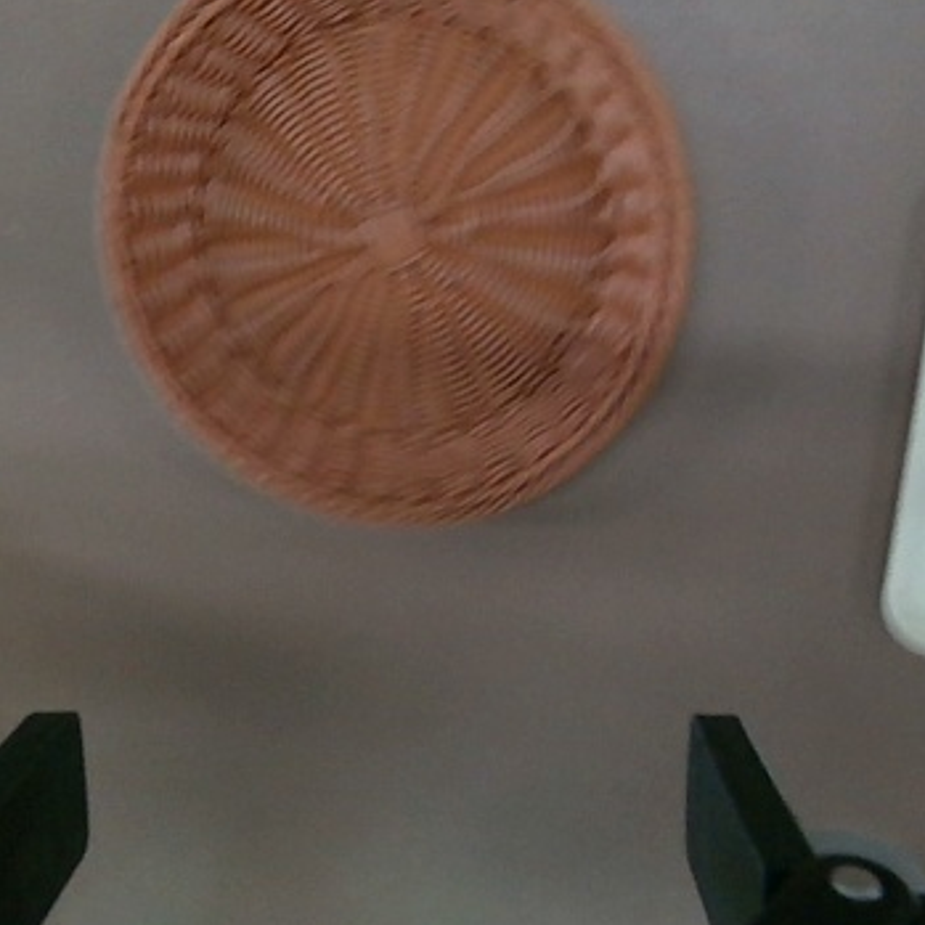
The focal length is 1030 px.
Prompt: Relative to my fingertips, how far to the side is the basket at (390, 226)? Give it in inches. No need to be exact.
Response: 1 inch to the left.

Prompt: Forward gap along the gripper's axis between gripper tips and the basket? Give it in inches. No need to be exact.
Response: 16 inches.

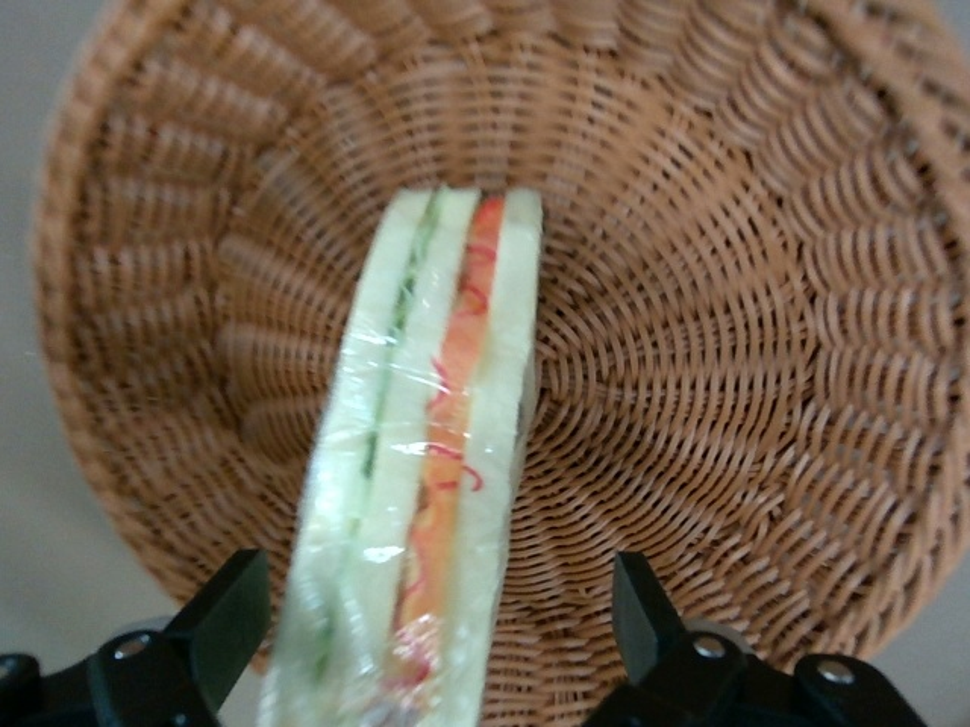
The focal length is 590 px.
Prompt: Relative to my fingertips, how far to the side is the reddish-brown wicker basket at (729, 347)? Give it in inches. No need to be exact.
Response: 4 inches to the right.

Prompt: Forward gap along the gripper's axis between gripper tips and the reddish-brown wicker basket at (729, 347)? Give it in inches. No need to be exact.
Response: 2 inches.

